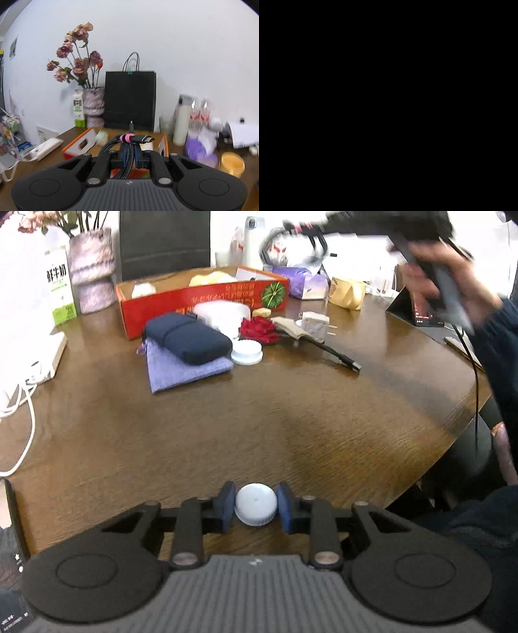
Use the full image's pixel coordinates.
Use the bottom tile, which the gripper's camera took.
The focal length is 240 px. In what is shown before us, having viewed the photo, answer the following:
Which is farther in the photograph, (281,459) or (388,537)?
(281,459)

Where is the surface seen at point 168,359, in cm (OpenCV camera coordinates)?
(-11.1, -8.5, 28.1)

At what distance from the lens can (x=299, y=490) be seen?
17.3 centimetres

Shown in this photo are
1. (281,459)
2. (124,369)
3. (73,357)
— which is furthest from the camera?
(73,357)

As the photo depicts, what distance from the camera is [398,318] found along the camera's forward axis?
56.2cm

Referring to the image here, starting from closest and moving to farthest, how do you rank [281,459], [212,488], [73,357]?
[212,488] < [281,459] < [73,357]

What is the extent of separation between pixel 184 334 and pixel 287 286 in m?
0.27

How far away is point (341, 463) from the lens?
19.3 cm

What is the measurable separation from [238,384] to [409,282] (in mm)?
236

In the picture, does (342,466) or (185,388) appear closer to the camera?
(342,466)

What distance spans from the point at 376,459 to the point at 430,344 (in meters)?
0.46

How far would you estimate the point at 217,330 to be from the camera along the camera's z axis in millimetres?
300

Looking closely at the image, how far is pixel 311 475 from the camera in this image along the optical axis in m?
0.18

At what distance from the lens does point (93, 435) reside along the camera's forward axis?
0.647 ft

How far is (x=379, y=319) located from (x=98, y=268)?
2.393ft

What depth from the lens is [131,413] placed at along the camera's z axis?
0.723 feet

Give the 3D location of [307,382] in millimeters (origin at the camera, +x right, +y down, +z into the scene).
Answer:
(58, -52, 272)

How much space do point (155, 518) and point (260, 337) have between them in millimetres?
279

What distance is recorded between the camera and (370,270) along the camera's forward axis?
786 mm

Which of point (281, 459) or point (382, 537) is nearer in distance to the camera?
point (382, 537)

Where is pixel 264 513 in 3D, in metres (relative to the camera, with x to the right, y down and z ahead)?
(0.004, 0.049, 0.132)

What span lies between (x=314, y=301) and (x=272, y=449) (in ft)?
1.68

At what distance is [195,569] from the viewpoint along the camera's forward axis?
0.05 metres
